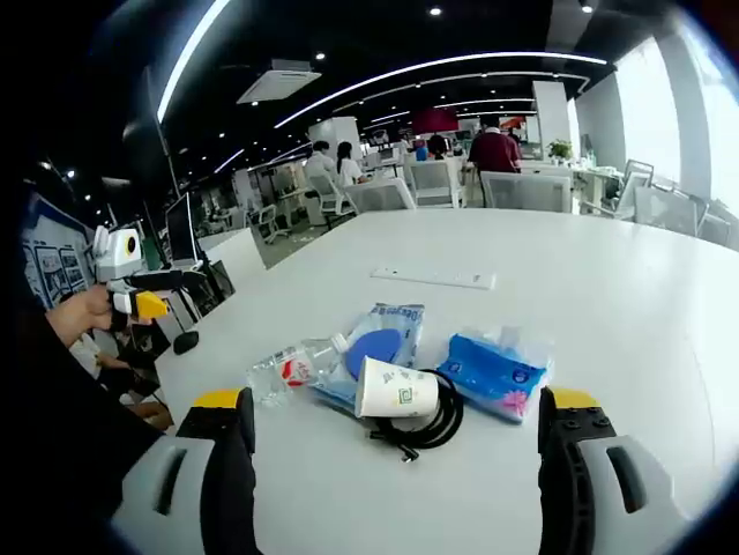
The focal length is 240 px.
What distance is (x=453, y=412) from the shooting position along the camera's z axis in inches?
10.69

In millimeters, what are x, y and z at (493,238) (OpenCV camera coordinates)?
(334, -139, 729)

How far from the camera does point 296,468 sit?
236 mm

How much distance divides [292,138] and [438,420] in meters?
6.795

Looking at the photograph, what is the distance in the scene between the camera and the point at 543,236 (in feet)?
2.251

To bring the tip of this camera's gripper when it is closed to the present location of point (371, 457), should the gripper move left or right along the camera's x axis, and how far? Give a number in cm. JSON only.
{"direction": "left", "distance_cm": 3.5}

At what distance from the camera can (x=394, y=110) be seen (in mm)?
4939

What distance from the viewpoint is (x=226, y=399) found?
79 mm

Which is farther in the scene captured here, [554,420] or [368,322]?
[368,322]

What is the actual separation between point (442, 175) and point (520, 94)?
4243 millimetres

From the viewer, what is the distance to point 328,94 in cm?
398.3

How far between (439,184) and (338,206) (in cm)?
154.4

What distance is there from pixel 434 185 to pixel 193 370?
2710 mm

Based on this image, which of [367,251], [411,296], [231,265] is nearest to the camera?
[411,296]

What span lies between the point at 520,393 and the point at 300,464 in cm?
29.8

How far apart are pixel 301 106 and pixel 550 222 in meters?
5.745

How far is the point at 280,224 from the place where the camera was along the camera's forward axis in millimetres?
4933

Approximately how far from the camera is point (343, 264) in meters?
0.767

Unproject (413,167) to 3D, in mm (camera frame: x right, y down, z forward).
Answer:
(278, -1326, 2593)

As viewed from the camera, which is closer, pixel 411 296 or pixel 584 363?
pixel 584 363

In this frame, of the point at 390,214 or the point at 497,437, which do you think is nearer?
the point at 497,437

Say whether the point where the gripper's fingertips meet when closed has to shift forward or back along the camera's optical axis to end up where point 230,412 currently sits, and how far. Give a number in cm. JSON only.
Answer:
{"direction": "back", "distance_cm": 5.6}

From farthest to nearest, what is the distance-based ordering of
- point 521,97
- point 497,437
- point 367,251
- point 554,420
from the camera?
point 521,97 → point 367,251 → point 497,437 → point 554,420

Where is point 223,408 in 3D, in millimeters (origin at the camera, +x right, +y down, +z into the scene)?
(-68, 52, 72)

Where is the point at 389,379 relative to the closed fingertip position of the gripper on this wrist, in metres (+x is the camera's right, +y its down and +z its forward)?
(-0.011, 0.052, 0.125)

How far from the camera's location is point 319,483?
217mm

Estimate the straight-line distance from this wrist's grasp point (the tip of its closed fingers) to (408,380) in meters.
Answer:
0.146
